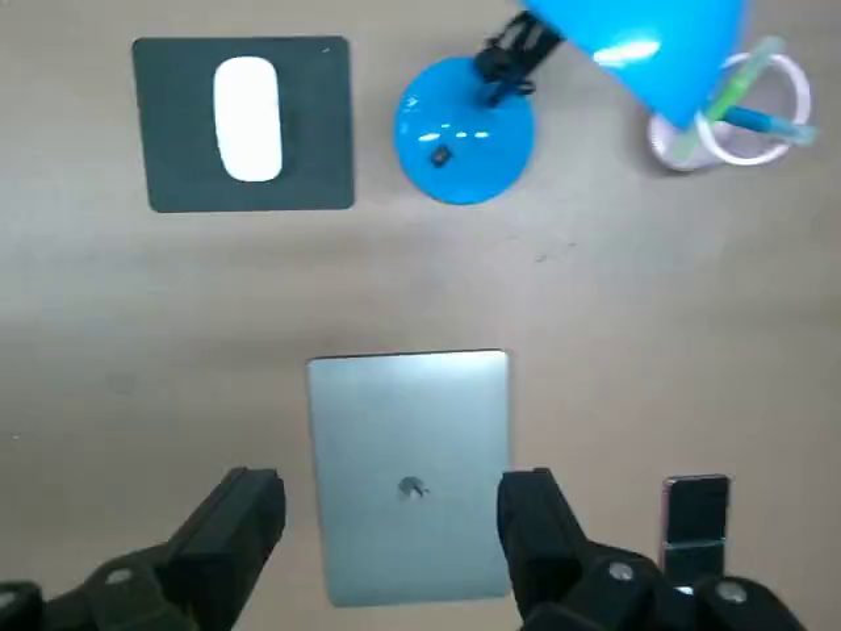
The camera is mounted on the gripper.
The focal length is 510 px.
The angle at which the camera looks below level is 80 deg.
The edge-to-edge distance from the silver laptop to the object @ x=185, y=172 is 15.6 cm.
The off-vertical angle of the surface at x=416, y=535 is 90 deg.
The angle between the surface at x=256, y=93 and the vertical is 87 deg.
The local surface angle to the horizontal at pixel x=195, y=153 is 1 deg.
